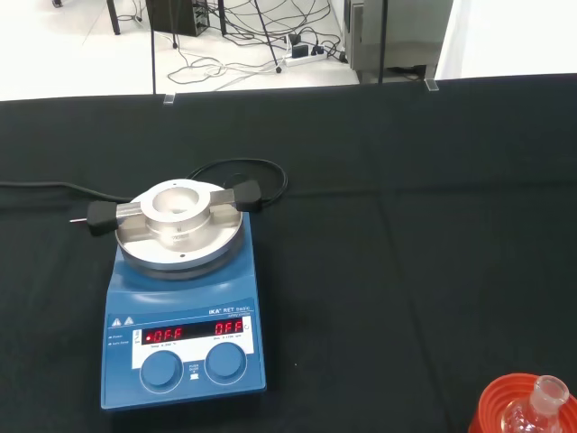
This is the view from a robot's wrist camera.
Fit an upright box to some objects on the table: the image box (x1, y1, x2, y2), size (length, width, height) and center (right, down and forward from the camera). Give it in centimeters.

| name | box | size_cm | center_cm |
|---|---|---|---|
| blue magnetic hotplate stirrer | [101, 180, 266, 410] | [23.4, 15.7, 10.6] | [-11.4, 7.7, 59.7] |

